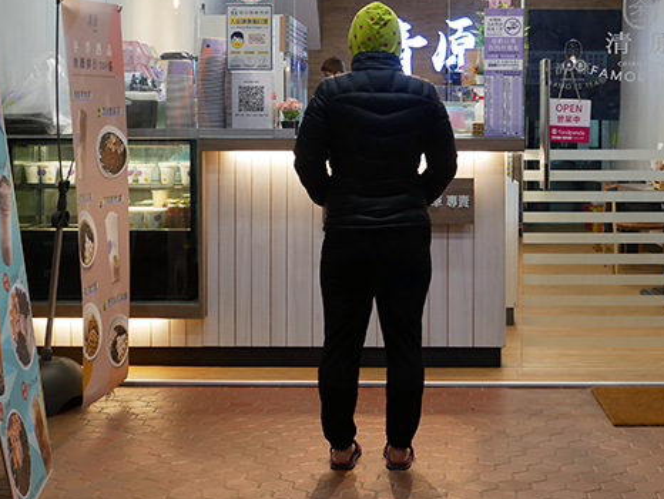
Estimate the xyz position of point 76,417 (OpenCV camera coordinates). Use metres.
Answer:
(-1.18, 0.77, 4.51)

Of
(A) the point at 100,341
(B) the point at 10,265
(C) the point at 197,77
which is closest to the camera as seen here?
(B) the point at 10,265

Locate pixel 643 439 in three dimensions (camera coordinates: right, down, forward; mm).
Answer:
(1355, 829, 3956)

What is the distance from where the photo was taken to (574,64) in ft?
15.6

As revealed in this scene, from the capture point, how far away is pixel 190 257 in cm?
509

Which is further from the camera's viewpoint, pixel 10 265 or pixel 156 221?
pixel 156 221

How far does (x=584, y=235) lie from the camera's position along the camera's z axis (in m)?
4.83

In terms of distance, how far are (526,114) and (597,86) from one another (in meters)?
0.41

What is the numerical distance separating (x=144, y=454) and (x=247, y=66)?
7.02 ft

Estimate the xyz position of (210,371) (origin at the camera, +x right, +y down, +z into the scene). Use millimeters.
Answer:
(-656, 659, 5177)

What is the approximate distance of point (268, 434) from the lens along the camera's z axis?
13.7 ft

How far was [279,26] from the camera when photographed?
505 centimetres

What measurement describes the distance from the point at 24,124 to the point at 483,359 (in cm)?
280

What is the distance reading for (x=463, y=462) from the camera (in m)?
3.76

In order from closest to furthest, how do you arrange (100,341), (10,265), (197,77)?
(10,265), (100,341), (197,77)

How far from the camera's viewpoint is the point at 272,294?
511 centimetres

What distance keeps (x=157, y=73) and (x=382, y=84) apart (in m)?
2.13

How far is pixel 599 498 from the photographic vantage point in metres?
3.36

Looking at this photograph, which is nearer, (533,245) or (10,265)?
(10,265)

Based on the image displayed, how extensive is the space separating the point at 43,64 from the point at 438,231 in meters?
2.38

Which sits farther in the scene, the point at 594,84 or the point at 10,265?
the point at 594,84

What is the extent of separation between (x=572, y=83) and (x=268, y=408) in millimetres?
2292

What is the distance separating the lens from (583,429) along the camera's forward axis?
4.10 m
